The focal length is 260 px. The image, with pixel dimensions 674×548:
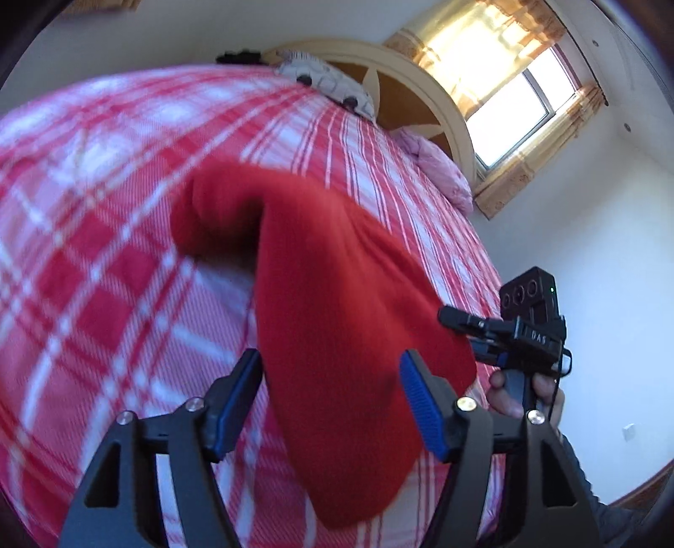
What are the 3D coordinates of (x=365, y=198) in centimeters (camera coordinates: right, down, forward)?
(6.1, -15.1, 41.8)

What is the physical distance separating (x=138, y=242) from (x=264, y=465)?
0.510ft

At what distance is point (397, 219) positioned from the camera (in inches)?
18.02

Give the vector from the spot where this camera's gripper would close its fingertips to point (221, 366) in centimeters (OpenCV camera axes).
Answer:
(-6.1, 1.0, 0.2)

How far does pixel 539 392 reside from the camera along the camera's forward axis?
174mm

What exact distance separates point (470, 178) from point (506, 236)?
2.468ft

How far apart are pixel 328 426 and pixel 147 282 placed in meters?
0.13

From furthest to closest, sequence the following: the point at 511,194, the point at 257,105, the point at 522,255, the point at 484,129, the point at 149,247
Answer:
the point at 522,255 > the point at 511,194 > the point at 484,129 > the point at 257,105 > the point at 149,247

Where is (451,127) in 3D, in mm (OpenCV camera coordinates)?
(849, -1115, 1393)

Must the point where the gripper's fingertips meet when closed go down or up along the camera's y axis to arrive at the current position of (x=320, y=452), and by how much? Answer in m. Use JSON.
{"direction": "down", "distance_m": 0.042}

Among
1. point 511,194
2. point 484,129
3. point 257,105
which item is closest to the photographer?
point 257,105

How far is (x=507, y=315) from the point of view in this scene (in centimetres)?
24.8

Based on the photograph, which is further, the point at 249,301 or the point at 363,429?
the point at 249,301

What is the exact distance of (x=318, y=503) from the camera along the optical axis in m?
0.10

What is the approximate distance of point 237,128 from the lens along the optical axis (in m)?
0.30

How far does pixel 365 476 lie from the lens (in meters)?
0.10

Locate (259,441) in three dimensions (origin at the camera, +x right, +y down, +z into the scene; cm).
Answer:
(-3.8, 8.4, 12.0)

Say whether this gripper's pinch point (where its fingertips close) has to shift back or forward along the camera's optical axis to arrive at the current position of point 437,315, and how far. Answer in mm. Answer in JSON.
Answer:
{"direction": "forward", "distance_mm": 65}

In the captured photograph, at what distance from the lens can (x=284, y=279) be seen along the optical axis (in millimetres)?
117

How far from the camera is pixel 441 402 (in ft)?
0.25

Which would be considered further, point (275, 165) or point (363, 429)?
point (275, 165)

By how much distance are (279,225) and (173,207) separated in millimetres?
107

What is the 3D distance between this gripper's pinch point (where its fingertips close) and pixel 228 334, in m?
0.06

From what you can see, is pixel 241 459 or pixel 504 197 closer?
pixel 241 459

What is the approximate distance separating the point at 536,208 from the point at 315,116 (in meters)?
2.21

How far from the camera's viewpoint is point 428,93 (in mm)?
1254

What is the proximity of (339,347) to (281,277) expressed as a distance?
0.04 m
